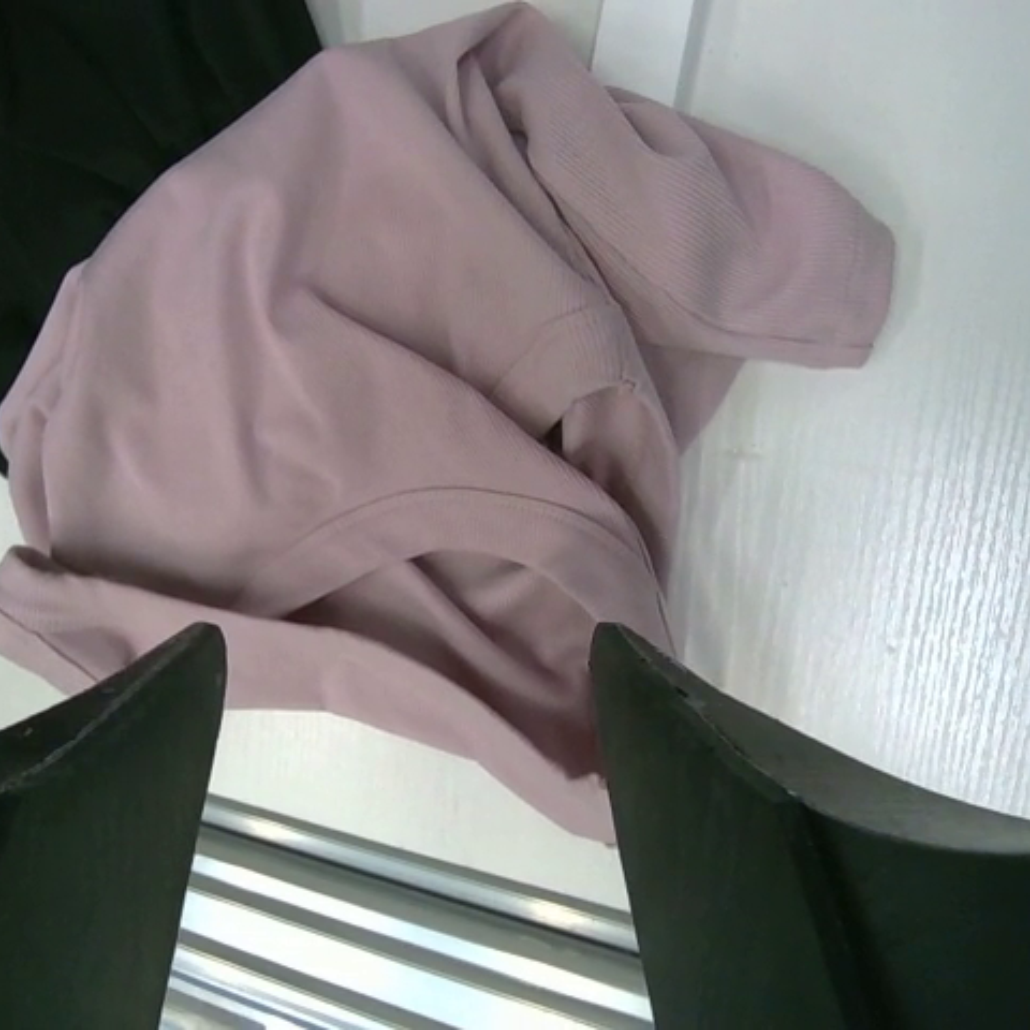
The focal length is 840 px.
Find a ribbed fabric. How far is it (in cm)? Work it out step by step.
Pixel: (337, 408)
Opposite edges: (260, 706), (591, 78)
Apparent size = sqrt((591 - 260)^2 + (706 - 78)^2) = 710 px
Actual size ≈ 24.7 cm
Depth = focal length * actual size / apparent size = 840 * 24.7 / 710 = 29.2 cm
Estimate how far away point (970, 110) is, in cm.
25.0
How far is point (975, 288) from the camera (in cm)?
25.4
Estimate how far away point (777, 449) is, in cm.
27.8
